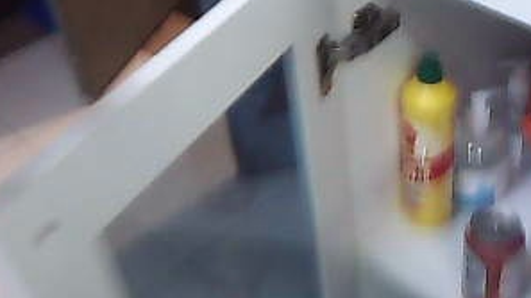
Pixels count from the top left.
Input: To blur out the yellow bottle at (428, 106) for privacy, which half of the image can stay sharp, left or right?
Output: left
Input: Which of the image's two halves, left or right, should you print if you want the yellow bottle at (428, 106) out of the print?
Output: left
